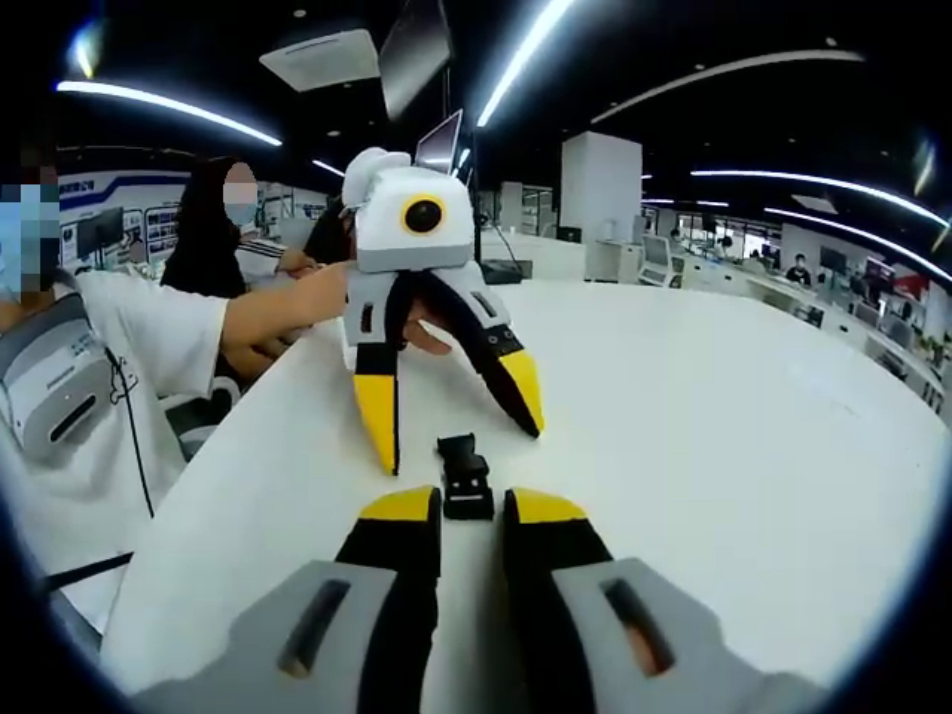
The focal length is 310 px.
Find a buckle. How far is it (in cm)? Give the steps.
Pixel: (464, 478)
Opposite edges: (444, 480), (487, 475)
Apparent size = √((487 - 444)² + (480 - 475)²) = 43 px
Actual size ≈ 1.9 cm
Distance = focal length × actual size / apparent size = 310 × 1.9 / 43 = 13.7 cm
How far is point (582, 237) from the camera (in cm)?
443.5
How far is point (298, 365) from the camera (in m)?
0.248
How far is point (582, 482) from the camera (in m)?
0.134
